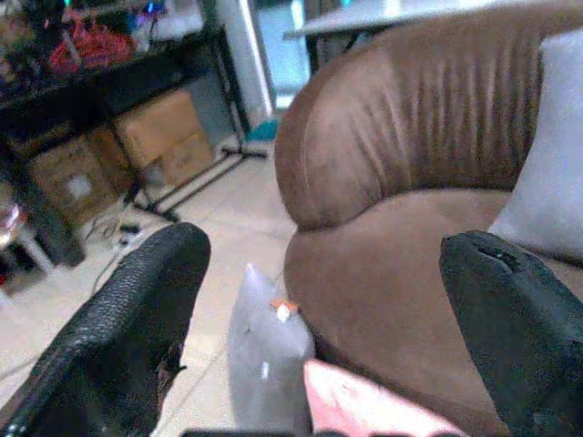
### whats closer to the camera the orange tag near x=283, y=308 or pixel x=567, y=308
pixel x=567, y=308

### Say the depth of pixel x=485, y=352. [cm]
8.1 cm

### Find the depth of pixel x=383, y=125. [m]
0.839 m

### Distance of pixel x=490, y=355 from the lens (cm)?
8.0 cm

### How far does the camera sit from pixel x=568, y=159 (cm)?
57.4 cm

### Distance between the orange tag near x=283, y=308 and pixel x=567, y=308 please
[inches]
25.3 in

